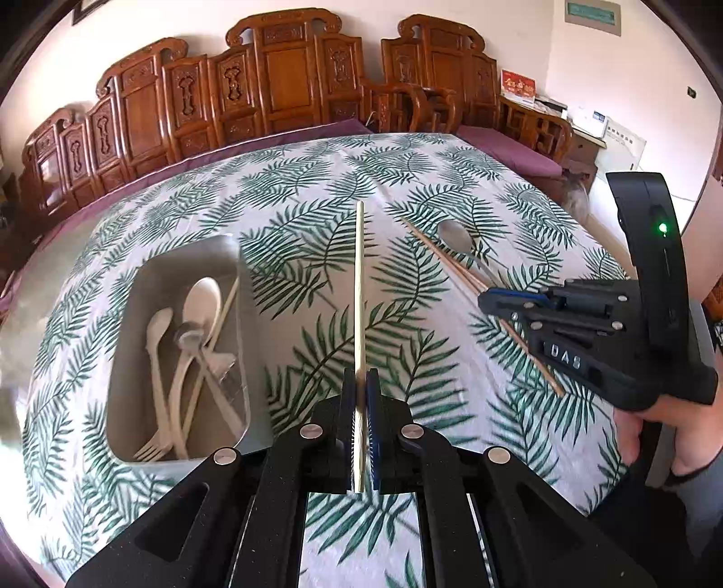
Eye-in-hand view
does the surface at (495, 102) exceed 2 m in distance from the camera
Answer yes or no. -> No
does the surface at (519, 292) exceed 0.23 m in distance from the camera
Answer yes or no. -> No
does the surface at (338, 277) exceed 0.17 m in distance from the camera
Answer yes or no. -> Yes
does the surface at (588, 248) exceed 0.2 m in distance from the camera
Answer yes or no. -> Yes
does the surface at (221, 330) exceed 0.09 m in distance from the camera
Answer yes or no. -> Yes
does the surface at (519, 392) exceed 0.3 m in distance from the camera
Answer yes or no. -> No
